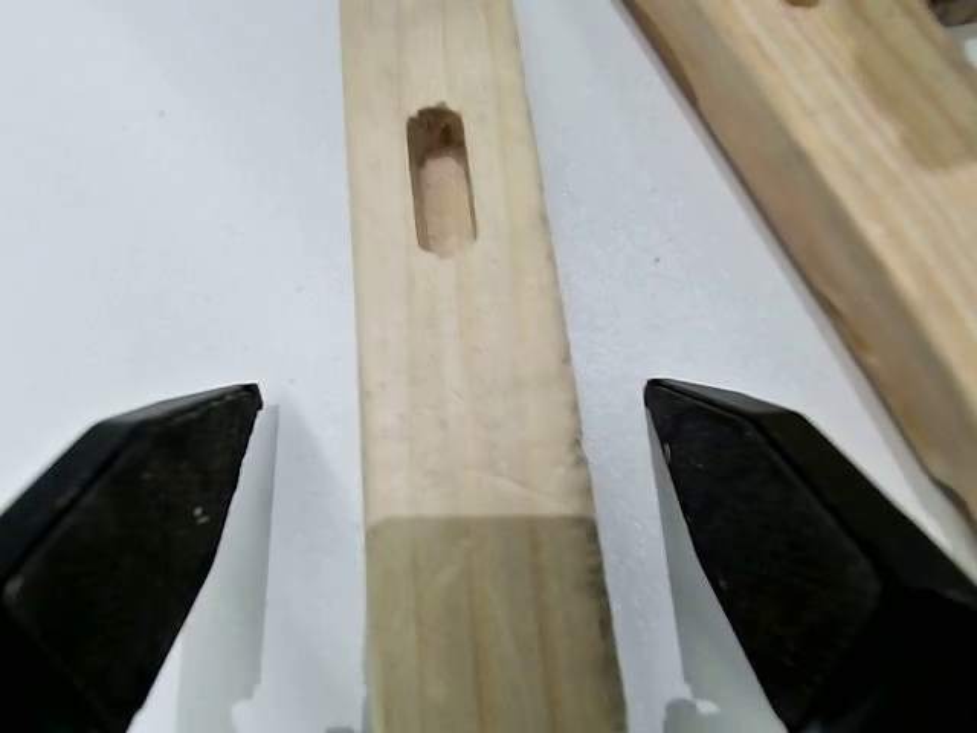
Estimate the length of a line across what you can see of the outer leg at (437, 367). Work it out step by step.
Real span ≈ 3.7 cm
Edge pixels: (360, 371), (569, 362)
Span in pixels = √((569 − 360)² + (371 − 362)²) = 209 px
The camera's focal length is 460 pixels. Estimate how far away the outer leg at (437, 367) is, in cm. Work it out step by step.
Depth = focal length × real span / span in pixels = 460 × 3.7 / 209 = 8.1 cm
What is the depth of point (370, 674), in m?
0.072
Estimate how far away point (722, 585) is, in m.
0.075
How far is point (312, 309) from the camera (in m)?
0.113
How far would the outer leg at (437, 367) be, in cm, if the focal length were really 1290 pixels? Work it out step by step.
Depth = focal length × real span / span in pixels = 1290 × 3.7 / 209 = 22.8 cm
